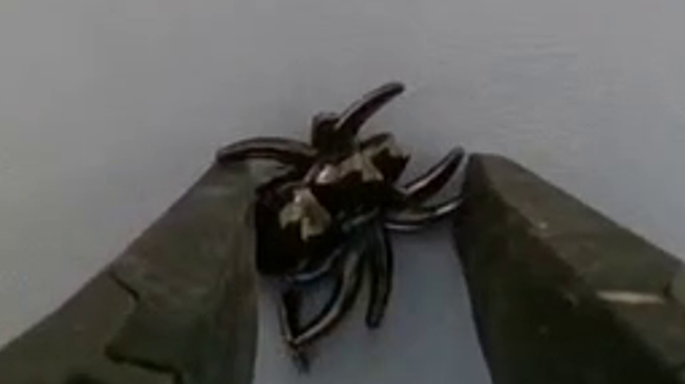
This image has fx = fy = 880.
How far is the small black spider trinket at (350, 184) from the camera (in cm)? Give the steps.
Physical size ≈ 2.2 cm
Edges: (323, 114), (391, 289)
Size in the image = √((391 − 323)² + (289 − 114)²) = 188 px
Distance from the camera = focal length × physical size / size in the image = 880 × 2.2 / 188 = 10.3 cm
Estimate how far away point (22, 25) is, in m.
0.109
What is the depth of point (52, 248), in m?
0.106
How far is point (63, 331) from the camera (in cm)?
6.6
